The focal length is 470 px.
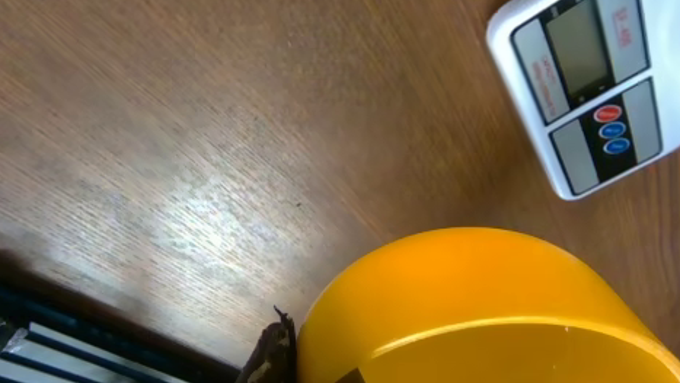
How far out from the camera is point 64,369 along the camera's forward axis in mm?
258

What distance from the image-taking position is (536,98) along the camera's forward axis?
24.3 centimetres

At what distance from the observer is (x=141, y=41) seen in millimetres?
180

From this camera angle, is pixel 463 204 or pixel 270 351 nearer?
pixel 270 351

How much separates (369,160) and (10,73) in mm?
167

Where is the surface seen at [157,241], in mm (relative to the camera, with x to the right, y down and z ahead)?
(-96, 26, 245)

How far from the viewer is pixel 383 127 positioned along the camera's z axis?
0.24m

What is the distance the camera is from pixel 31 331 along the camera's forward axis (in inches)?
9.10

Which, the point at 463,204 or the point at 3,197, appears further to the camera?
the point at 463,204

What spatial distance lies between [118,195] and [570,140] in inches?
9.48

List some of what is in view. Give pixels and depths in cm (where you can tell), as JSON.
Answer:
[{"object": "scale", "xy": [581, 73], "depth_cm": 23.8}, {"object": "scoop", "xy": [485, 328]}]

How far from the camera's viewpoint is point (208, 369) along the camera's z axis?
0.33m

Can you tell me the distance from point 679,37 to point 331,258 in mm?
215

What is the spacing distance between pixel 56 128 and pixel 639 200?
0.38 metres

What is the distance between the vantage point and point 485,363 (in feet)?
0.34

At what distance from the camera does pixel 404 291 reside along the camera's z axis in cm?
8.1

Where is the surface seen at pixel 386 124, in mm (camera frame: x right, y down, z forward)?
(23, -34, 243)

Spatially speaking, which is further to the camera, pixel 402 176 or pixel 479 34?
pixel 402 176
